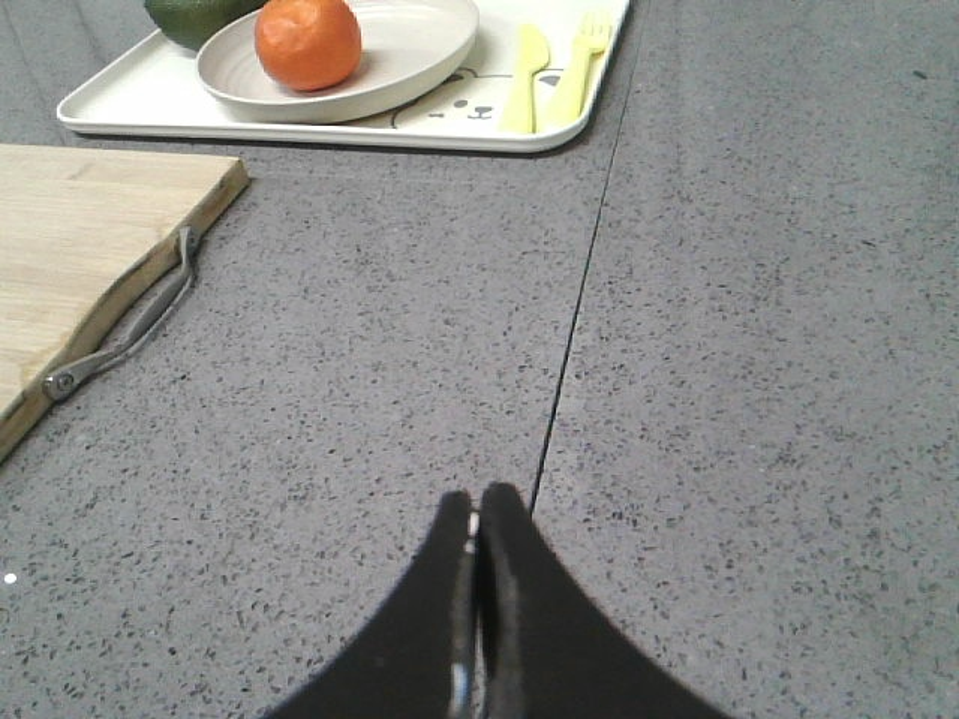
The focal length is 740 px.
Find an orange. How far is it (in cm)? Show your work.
Position in the image: (307, 38)
Edges: (255, 45), (360, 45)
Apparent size = 360 - 255 = 105 px
Real size ≈ 6.7 cm
Distance from the camera = focal length · real size / apparent size = 740 · 6.7 / 105 = 47.2 cm
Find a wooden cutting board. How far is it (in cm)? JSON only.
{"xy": [92, 217], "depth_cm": 40.1}
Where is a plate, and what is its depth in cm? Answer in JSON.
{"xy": [417, 41], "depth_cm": 55.9}
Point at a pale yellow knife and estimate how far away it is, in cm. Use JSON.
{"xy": [517, 119], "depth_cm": 44.6}
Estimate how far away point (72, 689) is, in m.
0.232
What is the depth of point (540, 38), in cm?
53.0
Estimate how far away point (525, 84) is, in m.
0.479
